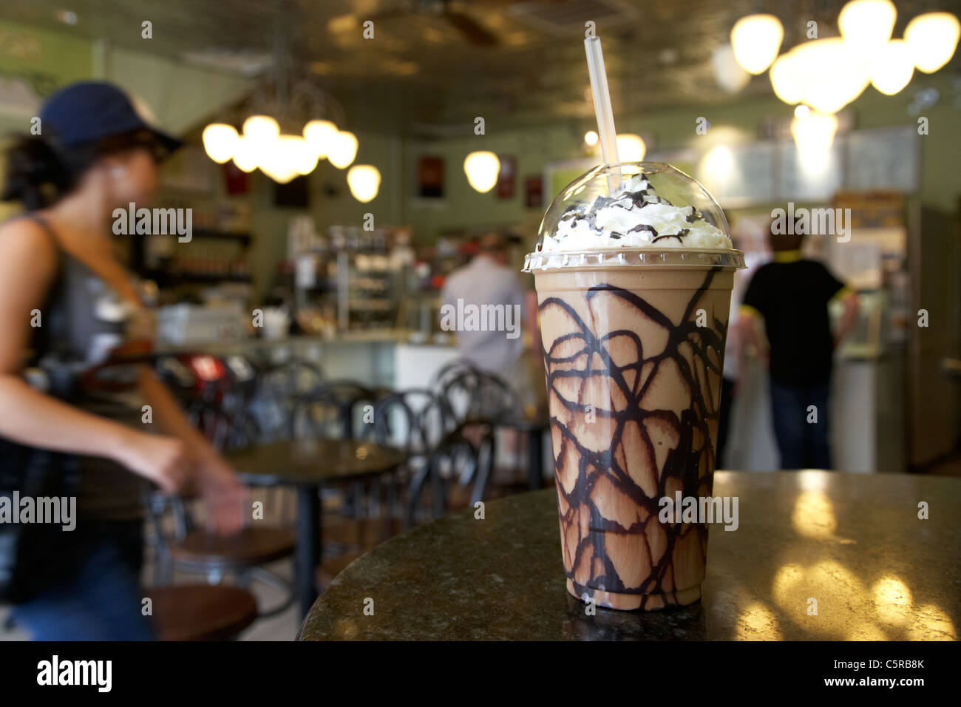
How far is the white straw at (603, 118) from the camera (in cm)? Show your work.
Edges: (589, 22), (616, 191)
Actual size ≈ 18.3 cm
Apparent size = √((616 − 589)² + (191 − 22)²) = 171 px
Focal length ≈ 790 px
Distance from the camera = focal length × actual size / apparent size = 790 × 18.3 / 171 = 84.5 cm
